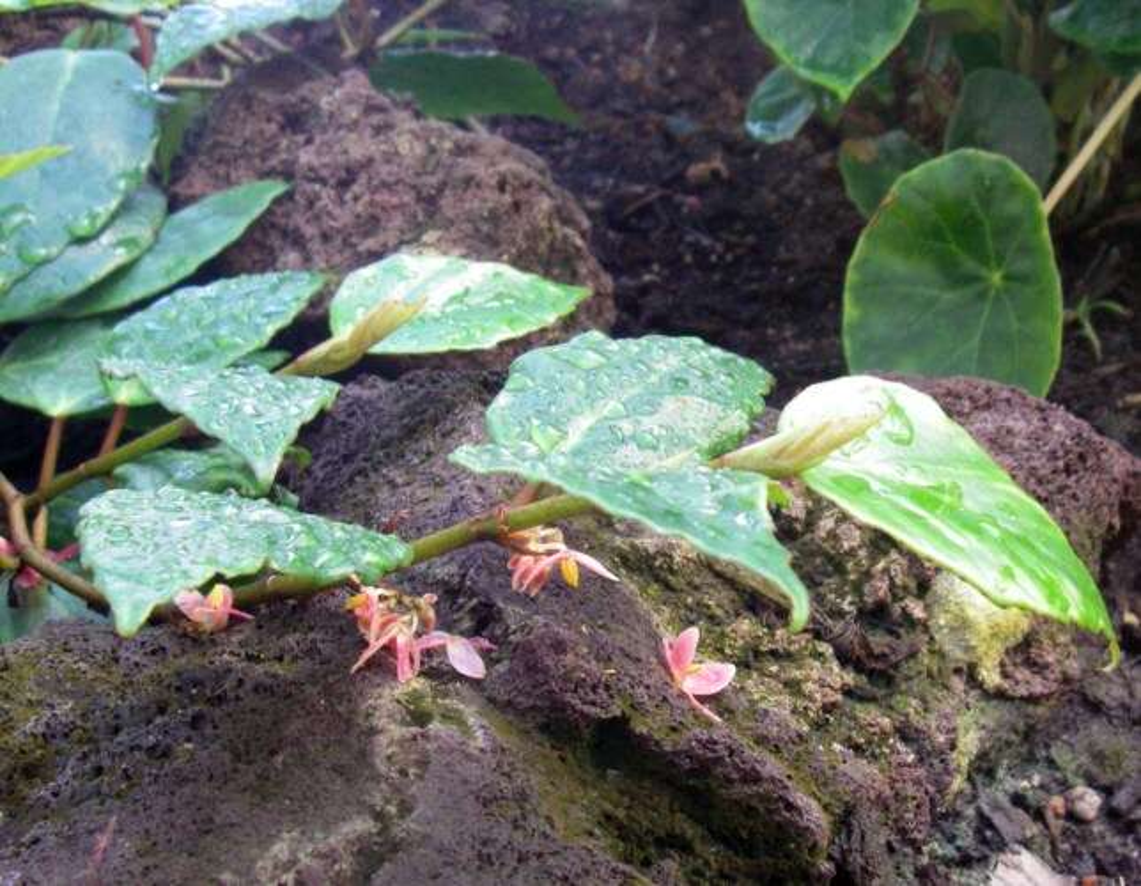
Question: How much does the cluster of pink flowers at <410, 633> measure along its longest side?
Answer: ~4.9 cm.

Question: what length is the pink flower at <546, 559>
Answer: ~3.9 cm.

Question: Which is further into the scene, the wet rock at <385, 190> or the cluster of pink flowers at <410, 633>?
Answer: The wet rock.

